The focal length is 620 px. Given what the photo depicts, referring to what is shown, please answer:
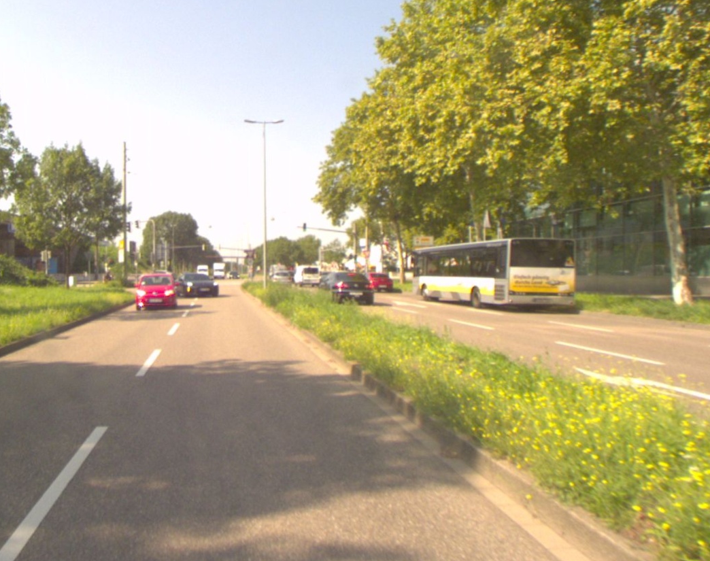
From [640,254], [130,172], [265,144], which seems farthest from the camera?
[640,254]

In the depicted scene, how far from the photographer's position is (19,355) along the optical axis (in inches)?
448

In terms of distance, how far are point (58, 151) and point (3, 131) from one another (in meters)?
13.6

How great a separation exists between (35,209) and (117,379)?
1036 inches

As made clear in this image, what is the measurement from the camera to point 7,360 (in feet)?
35.2

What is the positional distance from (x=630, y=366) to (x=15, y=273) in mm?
28767

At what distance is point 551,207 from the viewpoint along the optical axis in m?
34.5

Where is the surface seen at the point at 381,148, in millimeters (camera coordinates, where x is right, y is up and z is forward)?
(1079, 7360, 36001)

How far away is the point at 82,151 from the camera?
31.8m

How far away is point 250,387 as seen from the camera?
8697 millimetres

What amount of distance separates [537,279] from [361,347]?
47.6ft

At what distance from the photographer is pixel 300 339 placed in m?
14.2

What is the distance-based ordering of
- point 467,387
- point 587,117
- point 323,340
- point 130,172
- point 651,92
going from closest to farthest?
point 467,387
point 323,340
point 587,117
point 651,92
point 130,172

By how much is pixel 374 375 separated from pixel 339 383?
157cm

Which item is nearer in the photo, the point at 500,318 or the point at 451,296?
the point at 500,318

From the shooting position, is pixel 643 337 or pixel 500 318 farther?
pixel 500 318

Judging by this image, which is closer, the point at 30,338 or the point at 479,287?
the point at 30,338

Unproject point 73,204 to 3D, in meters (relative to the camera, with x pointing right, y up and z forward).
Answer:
(-16.15, 4.41, 32.82)

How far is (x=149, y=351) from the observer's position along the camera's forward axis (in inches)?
479

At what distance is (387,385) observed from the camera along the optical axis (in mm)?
7546

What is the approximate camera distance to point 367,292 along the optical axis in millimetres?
25069

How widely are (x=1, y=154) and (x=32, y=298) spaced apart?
898 centimetres

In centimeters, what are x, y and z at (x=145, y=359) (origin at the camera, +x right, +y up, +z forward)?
(-394, -149, 1105)
